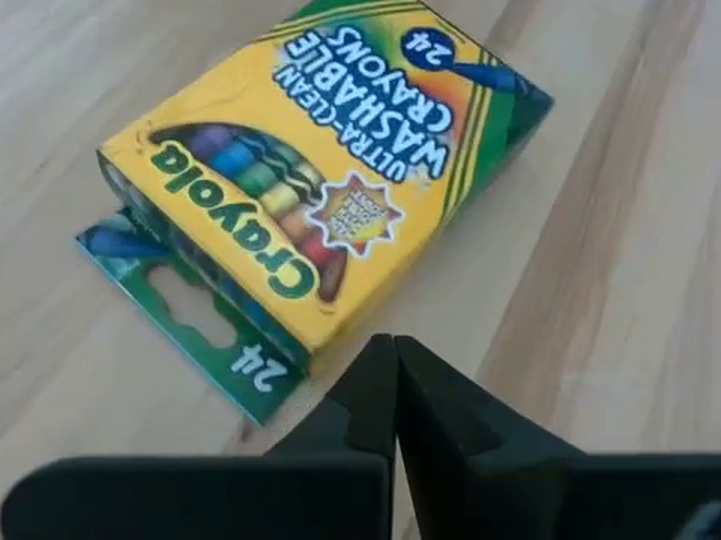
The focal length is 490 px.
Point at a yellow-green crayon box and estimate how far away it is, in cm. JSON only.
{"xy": [298, 170], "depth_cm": 13.0}
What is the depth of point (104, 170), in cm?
13.3
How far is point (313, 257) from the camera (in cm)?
12.2
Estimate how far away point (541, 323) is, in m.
0.14
